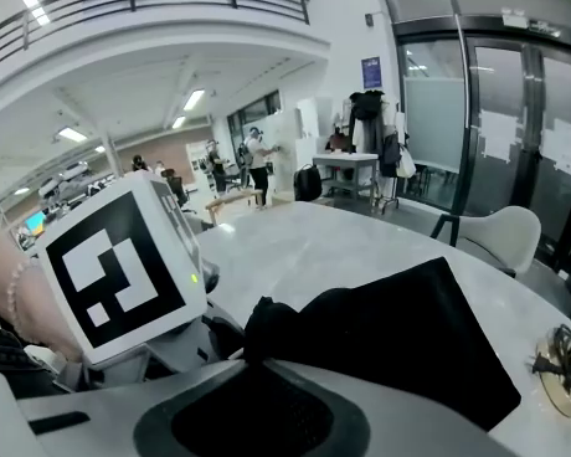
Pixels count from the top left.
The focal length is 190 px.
Next: pixel x=273, y=96 or pixel x=229, y=250, which is closer to the camera?
A: pixel x=229, y=250
B: pixel x=273, y=96
A: pixel x=229, y=250
Next: pixel x=387, y=149 or pixel x=301, y=99, which is closer to the camera?
A: pixel x=387, y=149
B: pixel x=301, y=99
A: pixel x=387, y=149
Next: pixel x=319, y=114 or pixel x=368, y=209, which is closer to the camera?
A: pixel x=368, y=209
B: pixel x=319, y=114
A: pixel x=368, y=209
Depth reading at pixel x=283, y=116?
A: 1.76 m
B: 6.55 m
C: 12.64 m
D: 3.39 m
D: 3.39 m
What's the 3D distance pixel x=368, y=209 to pixel x=229, y=250?
A: 1.32 m
B: 0.76 m
C: 2.30 m
C: 2.30 m
